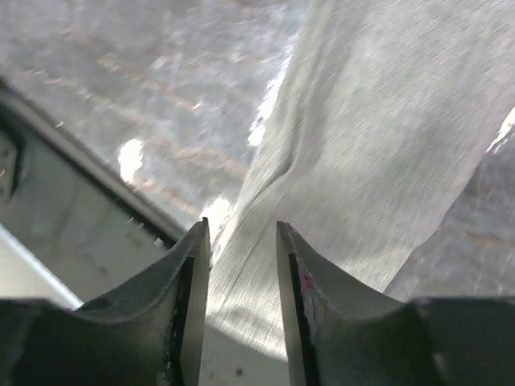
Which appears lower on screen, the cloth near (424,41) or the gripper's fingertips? the gripper's fingertips
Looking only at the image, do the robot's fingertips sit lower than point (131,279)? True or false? false
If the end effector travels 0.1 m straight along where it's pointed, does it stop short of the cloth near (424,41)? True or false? false
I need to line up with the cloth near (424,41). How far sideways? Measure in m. right by 0.071 m
